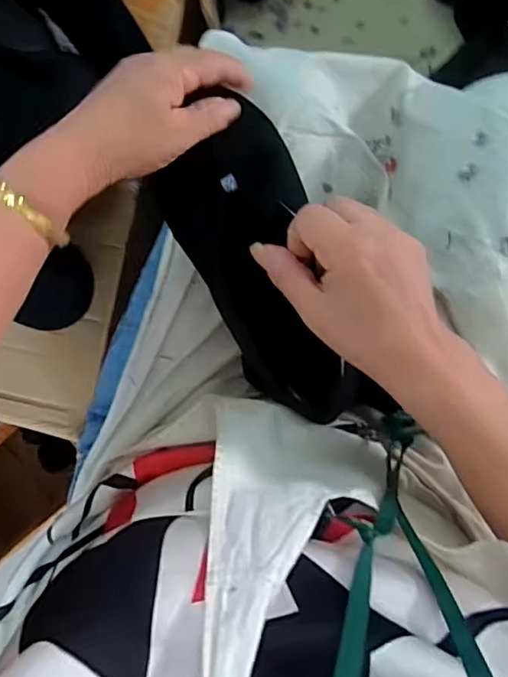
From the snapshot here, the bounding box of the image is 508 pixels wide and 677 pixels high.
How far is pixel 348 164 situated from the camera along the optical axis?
17.59 inches

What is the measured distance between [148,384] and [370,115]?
11.76 inches

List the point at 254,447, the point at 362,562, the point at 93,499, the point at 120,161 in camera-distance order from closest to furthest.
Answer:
the point at 362,562, the point at 120,161, the point at 254,447, the point at 93,499

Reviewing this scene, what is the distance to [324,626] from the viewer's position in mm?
242

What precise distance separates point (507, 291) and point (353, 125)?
7.46 inches

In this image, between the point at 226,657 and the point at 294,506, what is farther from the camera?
the point at 294,506

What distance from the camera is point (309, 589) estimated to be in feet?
0.840

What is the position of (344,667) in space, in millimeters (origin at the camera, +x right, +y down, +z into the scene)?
(33, 117, 225)

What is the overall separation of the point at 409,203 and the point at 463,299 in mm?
95

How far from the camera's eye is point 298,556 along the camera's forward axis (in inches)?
10.60

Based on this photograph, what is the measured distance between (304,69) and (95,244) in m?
0.303

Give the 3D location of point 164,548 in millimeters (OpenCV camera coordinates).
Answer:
(-40, 89, 260)

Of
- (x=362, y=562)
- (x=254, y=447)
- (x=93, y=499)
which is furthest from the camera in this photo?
(x=93, y=499)

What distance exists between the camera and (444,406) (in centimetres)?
32.9

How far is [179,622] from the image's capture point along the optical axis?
23.3 centimetres

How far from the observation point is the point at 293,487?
13.17 inches

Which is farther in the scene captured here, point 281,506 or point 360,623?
point 281,506

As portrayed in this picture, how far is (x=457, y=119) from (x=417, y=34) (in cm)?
53.1

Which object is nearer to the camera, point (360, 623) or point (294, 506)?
point (360, 623)

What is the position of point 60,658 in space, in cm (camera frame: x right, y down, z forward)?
(-6.6, 10.6, 20.8)

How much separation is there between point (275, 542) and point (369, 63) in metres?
0.383

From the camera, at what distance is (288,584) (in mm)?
257

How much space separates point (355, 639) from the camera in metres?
0.236
